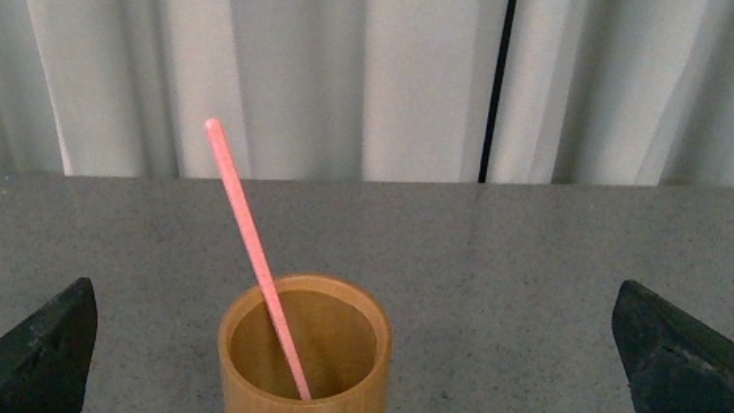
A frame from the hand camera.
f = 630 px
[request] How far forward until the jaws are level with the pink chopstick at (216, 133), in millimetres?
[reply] Still 188 mm.
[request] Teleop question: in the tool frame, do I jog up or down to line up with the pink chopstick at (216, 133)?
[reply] Shift down.
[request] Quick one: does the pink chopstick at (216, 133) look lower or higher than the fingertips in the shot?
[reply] In the shot, the pink chopstick at (216, 133) appears higher than the fingertips.
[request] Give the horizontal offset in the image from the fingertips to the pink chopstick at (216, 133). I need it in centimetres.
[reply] Looks like 4.5 cm to the left.
